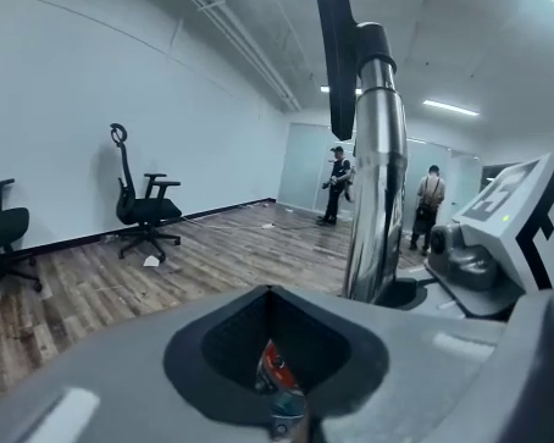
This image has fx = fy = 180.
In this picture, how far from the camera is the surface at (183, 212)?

2598 millimetres.

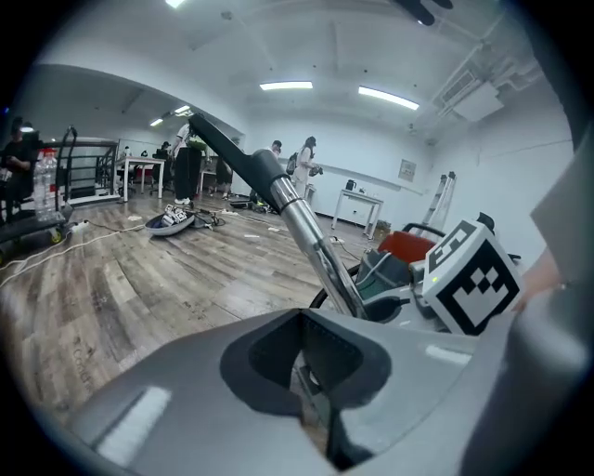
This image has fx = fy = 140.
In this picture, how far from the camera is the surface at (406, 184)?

3127 millimetres.

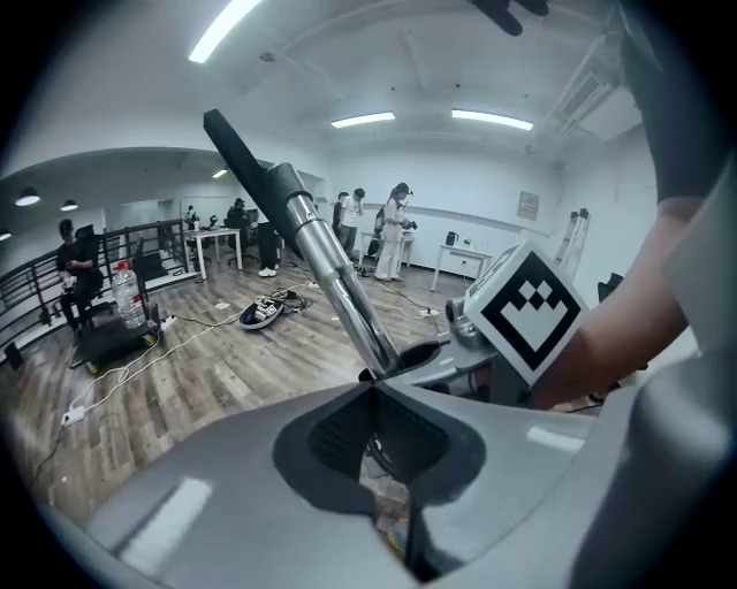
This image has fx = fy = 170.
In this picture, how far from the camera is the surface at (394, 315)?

1868 millimetres.

